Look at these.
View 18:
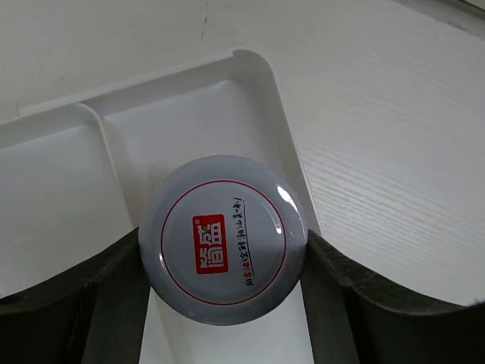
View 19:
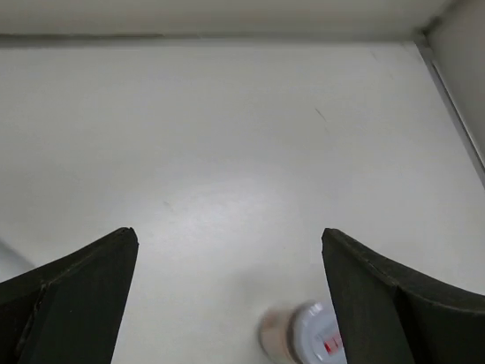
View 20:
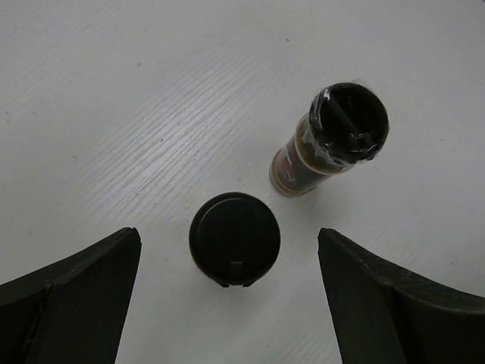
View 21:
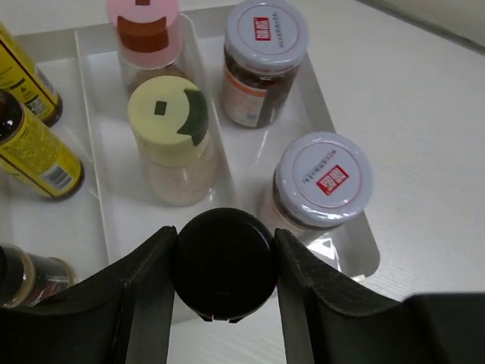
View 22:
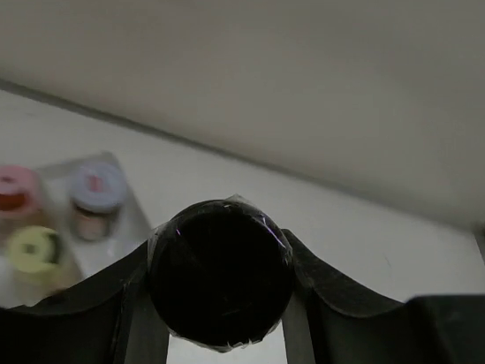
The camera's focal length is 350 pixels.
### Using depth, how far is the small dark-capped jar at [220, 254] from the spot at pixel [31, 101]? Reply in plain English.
About 55.4 centimeters.

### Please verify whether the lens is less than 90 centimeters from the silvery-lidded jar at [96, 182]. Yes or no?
Yes.

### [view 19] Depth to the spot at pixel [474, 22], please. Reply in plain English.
Depth: 60.2 centimeters.

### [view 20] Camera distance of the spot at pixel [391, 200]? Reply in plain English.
The camera is 27.4 centimeters from the spot at pixel [391, 200].

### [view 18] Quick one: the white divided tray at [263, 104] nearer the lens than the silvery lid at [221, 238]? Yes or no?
No.

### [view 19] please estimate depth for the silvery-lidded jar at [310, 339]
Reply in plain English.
27.8 centimeters.

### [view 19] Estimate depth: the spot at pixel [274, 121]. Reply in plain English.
It's about 46.1 centimeters away.

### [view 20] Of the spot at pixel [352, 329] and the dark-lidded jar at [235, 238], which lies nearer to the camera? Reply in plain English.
Pretty sure it's the spot at pixel [352, 329].

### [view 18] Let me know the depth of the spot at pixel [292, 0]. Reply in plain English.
Looks like 23.6 centimeters.

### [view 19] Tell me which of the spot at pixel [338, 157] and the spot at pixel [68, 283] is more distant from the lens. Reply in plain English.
The farther one is the spot at pixel [338, 157].

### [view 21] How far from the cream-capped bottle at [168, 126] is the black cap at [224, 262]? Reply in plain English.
10.4 centimeters or so.

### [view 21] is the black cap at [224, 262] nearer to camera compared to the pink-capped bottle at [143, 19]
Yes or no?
Yes.

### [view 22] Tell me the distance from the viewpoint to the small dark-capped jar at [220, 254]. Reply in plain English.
That's 10.9 centimeters.

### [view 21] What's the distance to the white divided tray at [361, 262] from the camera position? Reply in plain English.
Somewhere near 28.0 centimeters.

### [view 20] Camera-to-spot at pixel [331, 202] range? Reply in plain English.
Roughly 26.7 centimeters.

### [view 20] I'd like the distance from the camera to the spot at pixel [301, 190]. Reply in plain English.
That's 24.3 centimeters.

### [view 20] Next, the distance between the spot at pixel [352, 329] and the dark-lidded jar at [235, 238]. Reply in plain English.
About 6.1 centimeters.

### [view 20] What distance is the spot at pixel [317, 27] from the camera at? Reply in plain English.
It's 30.1 centimeters away.

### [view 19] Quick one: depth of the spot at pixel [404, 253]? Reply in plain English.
The depth is 45.4 centimeters.

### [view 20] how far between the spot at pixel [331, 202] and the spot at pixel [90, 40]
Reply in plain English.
Estimated: 22.4 centimeters.

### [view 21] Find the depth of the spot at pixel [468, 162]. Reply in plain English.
I'd say 34.4 centimeters.

